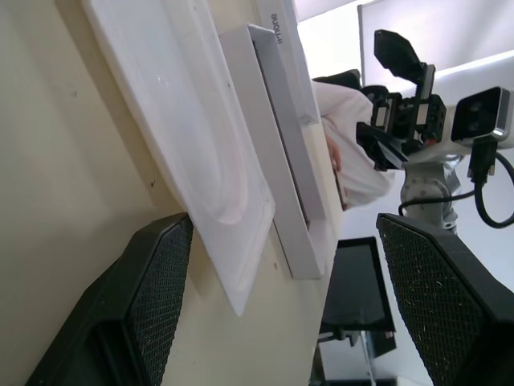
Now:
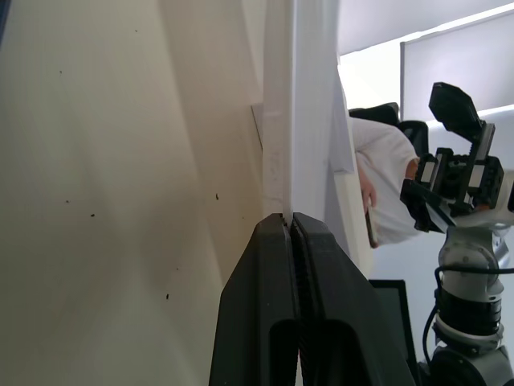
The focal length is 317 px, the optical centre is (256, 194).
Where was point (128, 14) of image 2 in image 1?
out of view
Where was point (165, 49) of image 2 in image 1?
out of view
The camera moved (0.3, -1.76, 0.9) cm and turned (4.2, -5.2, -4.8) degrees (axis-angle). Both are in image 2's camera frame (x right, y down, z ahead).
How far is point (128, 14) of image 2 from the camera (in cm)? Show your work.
In image 1: out of view, so can't triangulate
Depth ≈ 14.9 cm
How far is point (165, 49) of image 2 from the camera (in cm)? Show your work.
In image 1: out of view, so can't triangulate
Depth ≈ 17.2 cm
